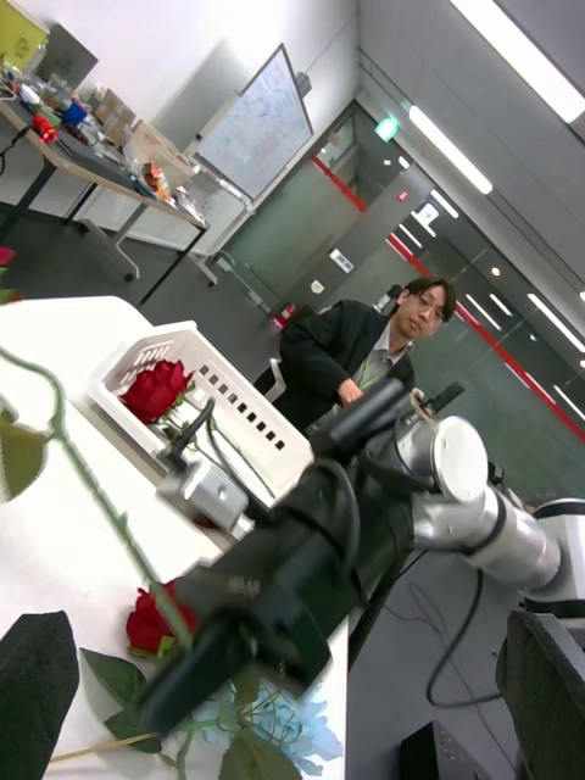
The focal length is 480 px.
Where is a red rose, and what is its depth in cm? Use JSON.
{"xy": [154, 391], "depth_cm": 73.5}
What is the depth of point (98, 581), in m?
0.471
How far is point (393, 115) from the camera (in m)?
4.959
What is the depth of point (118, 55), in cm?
245.6
